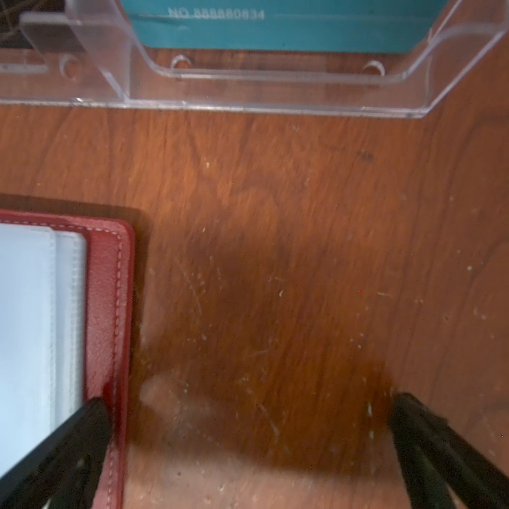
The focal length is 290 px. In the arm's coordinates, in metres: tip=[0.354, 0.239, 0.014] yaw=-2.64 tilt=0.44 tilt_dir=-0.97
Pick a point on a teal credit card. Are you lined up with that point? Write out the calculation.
Teal credit card: at (278, 25)
Where the gripper would land: (247, 405)
Offset right in the picture ≈ 0.009 m
Offset up in the picture ≈ 0.110 m
Picture right, in the arm's axes = (cos(yaw), sin(yaw)) = (cos(-2.64), sin(-2.64)) = (-0.877, -0.481)
Picture up, in the arm's axes = (-sin(yaw), cos(yaw)) = (0.481, -0.877)
Move = offset right · picture right + offset up · picture up = 0.009 · (-0.877, -0.481) + 0.110 · (0.481, -0.877) = (0.045, -0.101) m
Goal = tip + move = (0.354, 0.239) + (0.045, -0.101) = (0.399, 0.138) m
Distance to move = √(0.045² + (-0.101)²) = 0.111 m
Lined up (within 0.02 m)? 0.111 ≥ 0.02, so no
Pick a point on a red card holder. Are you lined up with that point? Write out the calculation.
Red card holder: at (109, 234)
Where the gripper would land: (247, 405)
Offset right in the picture ≈ -0.045 m
Offset up in the picture ≈ 0.055 m
Picture right, in the arm's axes = (cos(yaw), sin(yaw)) = (cos(-2.64), sin(-2.64)) = (-0.877, -0.481)
Picture up, in the arm's axes = (-sin(yaw), cos(yaw)) = (0.481, -0.877)
Move = offset right · picture right + offset up · picture up = -0.045 · (-0.877, -0.481) + 0.055 · (0.481, -0.877) = (0.066, -0.027) m
Goal = tip + move = (0.354, 0.239) + (0.066, -0.027) = (0.420, 0.212) m
Distance to move = √(0.066² + (-0.027)²) = 0.071 m
Lined up (within 0.02 m)? 0.071 ≥ 0.02, so no
